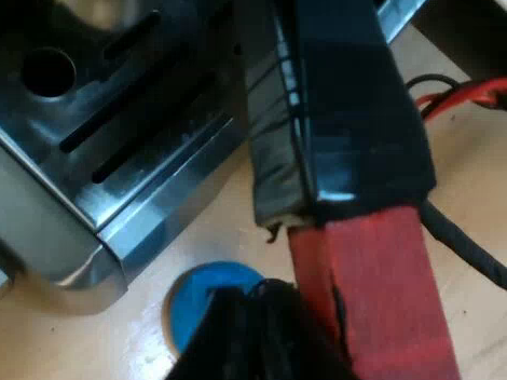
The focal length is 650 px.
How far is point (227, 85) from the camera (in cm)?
26.2
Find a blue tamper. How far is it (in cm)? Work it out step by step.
Position in the image: (199, 296)
Edges: (168, 324), (239, 263)
Size in the image = sqrt((239 - 168)**2 + (324 - 263)**2) = 94 px
Actual size ~ 4.3 cm
Depth = focal length * actual size / size in the image = 650 * 4.3 / 94 = 29.7 cm
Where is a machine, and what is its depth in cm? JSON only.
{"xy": [15, 182], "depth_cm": 22.7}
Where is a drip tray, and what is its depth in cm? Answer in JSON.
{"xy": [134, 118], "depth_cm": 24.5}
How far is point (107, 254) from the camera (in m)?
0.23
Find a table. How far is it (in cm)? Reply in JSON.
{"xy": [501, 204], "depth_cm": 36.2}
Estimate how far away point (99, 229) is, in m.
0.23
